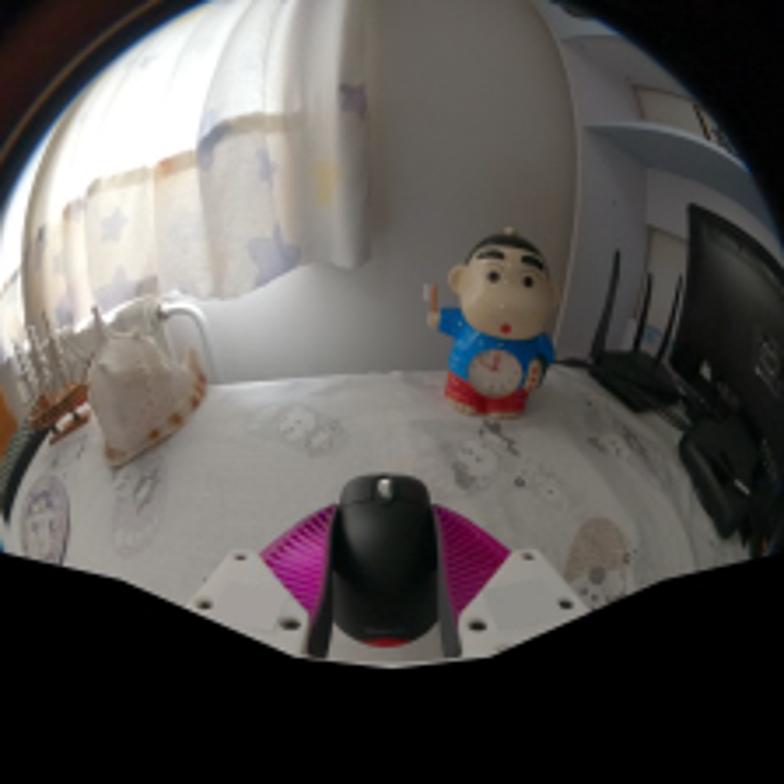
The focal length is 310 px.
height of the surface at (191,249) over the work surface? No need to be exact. ~20 cm
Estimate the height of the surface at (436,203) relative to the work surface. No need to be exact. ~25 cm
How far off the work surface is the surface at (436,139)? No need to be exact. ~39 cm
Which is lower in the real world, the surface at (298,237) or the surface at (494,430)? the surface at (494,430)
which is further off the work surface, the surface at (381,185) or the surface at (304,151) the surface at (304,151)
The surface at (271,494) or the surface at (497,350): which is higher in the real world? the surface at (497,350)
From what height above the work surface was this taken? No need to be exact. ~25 cm
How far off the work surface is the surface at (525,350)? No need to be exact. ~10 cm
